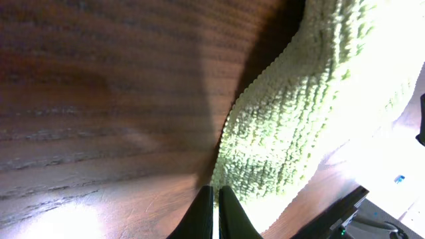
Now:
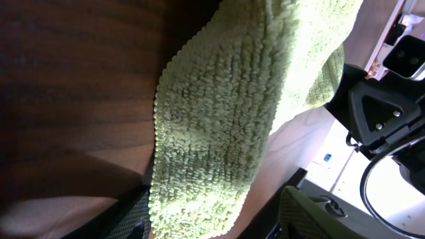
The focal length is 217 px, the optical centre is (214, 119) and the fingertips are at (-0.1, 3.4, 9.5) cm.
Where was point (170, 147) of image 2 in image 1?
[231, 159]
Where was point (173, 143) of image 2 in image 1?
[234, 156]
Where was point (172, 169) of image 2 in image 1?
[229, 180]
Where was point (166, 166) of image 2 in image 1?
[224, 177]
